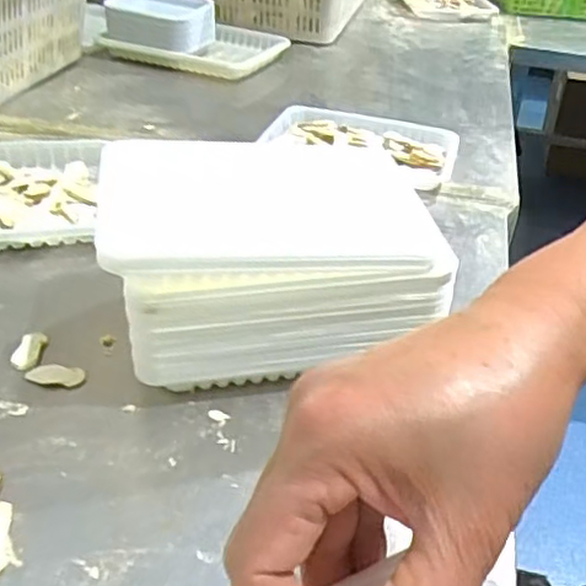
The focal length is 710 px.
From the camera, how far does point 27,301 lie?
638 mm

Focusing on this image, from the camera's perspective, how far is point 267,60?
1232 millimetres

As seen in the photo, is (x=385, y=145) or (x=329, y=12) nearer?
(x=385, y=145)

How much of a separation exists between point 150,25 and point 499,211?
0.695m

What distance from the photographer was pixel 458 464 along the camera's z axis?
7.77 inches

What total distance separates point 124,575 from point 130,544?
21 millimetres

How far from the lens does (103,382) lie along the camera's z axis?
1.821 feet

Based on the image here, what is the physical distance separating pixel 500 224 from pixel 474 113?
376 millimetres

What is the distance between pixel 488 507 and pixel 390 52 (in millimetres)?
1302

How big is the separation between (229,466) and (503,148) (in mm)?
650

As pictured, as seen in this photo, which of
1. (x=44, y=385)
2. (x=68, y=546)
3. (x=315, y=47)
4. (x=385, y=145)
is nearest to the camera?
(x=68, y=546)

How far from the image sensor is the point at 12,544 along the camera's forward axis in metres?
0.439

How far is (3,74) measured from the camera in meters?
1.000

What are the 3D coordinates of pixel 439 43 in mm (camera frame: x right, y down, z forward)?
(300, -509, 1415)

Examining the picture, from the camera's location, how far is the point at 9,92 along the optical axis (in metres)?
1.016

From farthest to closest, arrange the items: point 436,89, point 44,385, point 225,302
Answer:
point 436,89 > point 44,385 > point 225,302

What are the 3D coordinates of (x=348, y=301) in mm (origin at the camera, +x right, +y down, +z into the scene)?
(40, 6, 501)

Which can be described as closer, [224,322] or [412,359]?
[412,359]

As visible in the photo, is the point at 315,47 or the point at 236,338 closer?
the point at 236,338

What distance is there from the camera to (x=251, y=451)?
0.495 m

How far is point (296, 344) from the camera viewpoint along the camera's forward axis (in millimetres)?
514

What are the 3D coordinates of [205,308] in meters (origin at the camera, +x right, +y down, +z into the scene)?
(-0.057, 0.011, 0.488)

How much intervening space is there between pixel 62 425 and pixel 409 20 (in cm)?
134.1
